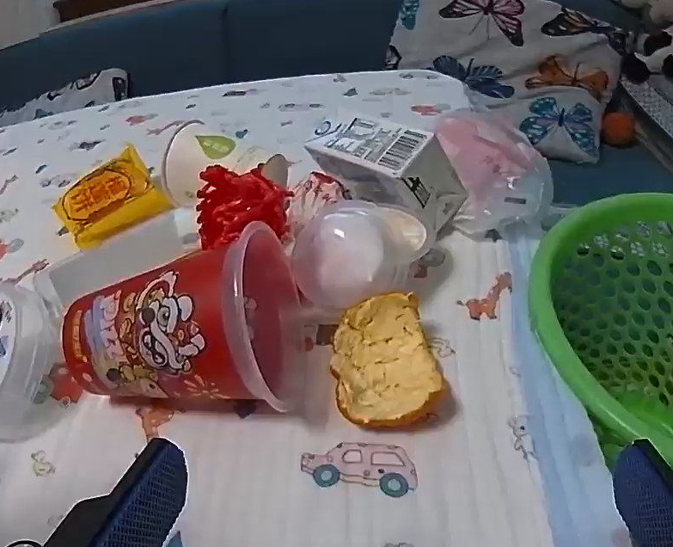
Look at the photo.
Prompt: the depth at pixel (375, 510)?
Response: 0.215 m

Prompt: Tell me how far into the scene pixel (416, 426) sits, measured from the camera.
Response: 0.247 m

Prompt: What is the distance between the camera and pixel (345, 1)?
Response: 1.273 m

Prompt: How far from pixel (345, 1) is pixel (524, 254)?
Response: 1.170 m

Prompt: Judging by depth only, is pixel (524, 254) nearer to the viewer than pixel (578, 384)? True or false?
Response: False

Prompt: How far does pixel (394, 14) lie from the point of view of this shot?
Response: 1.264 m

